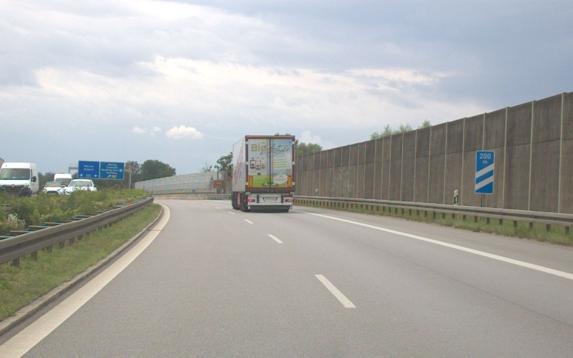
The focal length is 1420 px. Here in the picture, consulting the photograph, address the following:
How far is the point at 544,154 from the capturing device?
49863mm

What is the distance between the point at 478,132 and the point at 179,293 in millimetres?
41102

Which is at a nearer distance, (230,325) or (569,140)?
(230,325)

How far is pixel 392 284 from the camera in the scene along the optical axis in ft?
68.2

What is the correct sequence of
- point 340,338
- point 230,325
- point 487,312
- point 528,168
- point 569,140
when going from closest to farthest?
point 340,338, point 230,325, point 487,312, point 569,140, point 528,168

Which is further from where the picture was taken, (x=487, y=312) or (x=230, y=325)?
(x=487, y=312)

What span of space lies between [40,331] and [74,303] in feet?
10.6

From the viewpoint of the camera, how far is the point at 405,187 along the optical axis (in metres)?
78.0

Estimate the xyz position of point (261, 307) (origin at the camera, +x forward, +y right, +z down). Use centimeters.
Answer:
(1718, -31, 154)

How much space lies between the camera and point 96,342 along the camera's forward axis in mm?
13299

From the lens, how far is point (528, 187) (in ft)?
162

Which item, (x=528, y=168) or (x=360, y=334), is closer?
(x=360, y=334)

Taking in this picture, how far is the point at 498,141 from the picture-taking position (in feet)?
180

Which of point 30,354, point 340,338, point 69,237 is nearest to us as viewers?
point 30,354

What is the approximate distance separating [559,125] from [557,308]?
29243 mm

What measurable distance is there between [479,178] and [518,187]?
7.47m

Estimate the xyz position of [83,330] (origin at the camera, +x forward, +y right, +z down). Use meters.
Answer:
(14.36, -2.06, 1.53)

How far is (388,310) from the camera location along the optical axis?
1663cm

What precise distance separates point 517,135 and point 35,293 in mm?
36666

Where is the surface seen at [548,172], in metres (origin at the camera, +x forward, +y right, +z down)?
(46.80, 8.58, -0.20)

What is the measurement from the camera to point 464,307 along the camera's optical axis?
17.2 metres

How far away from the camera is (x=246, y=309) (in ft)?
55.1

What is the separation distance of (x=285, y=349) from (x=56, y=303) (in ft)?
16.1
